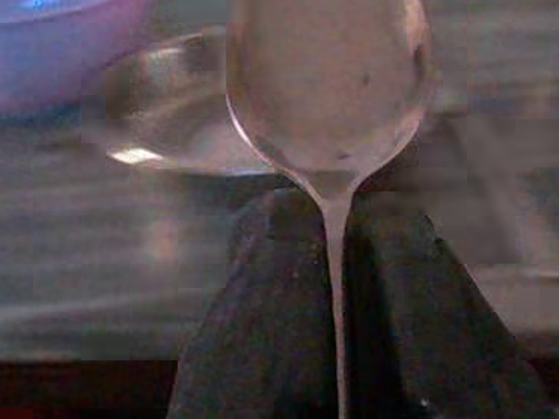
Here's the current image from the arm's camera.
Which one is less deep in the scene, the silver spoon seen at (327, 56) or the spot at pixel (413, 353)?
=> The spot at pixel (413, 353) is the nearer one.
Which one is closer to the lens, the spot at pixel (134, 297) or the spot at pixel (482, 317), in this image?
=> It's the spot at pixel (482, 317).
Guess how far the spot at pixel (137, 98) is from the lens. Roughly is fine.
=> 0.30 m from the camera.
